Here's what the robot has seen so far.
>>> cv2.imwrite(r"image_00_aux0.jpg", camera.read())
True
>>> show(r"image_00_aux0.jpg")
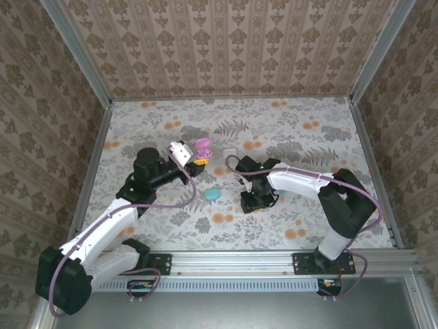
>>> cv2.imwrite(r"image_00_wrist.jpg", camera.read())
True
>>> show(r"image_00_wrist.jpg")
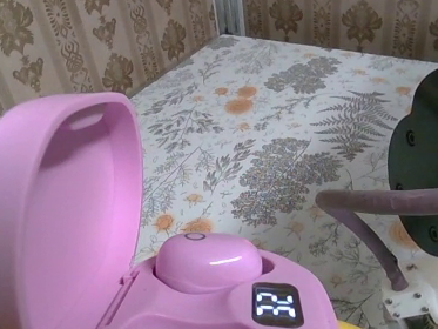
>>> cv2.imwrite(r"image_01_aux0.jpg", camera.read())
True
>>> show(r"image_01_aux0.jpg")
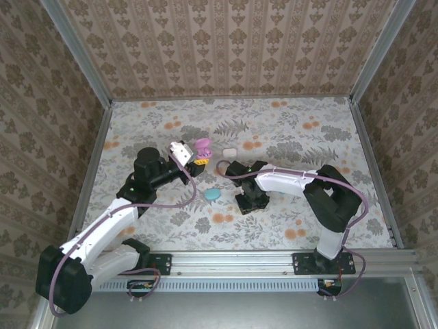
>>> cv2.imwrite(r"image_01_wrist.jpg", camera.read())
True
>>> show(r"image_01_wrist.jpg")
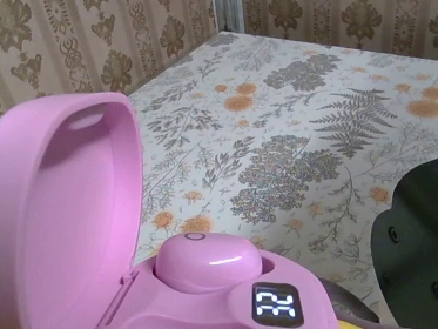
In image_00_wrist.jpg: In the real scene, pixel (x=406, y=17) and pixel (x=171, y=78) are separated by 38.0 cm, point to point.
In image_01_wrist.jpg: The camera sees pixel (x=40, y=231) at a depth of 7.2 cm.
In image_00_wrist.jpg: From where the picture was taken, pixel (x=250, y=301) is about 7.8 cm away.
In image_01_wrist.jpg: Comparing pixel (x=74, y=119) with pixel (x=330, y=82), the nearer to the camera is pixel (x=74, y=119).
